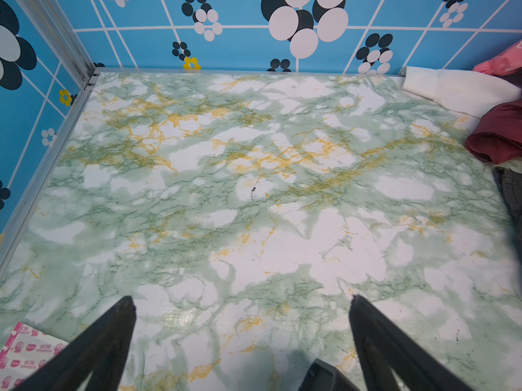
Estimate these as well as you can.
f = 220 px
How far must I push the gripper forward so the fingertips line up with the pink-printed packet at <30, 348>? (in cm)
~8.0cm.
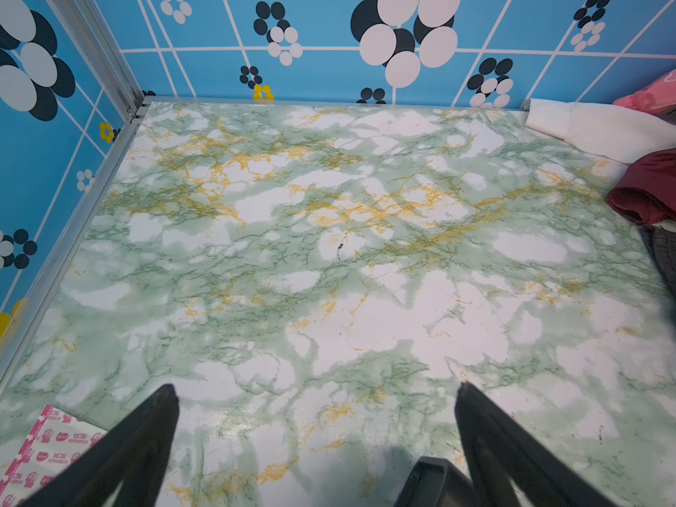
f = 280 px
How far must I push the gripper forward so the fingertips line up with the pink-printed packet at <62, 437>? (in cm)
~9.0cm.
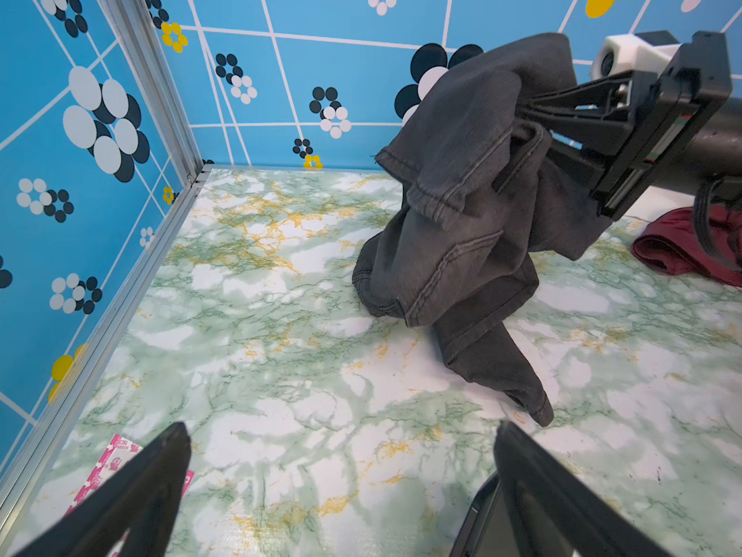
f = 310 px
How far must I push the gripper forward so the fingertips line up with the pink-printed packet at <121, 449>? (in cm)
~12.6cm.
